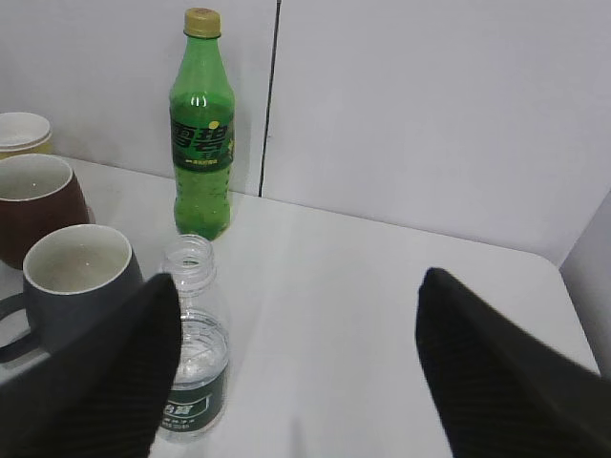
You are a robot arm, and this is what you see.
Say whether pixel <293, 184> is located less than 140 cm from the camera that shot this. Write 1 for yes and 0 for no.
1
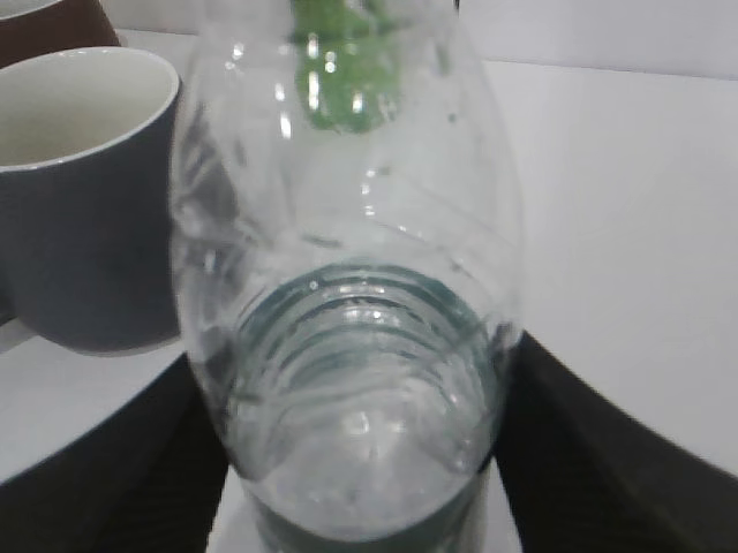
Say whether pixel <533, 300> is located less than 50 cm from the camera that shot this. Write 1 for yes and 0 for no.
1
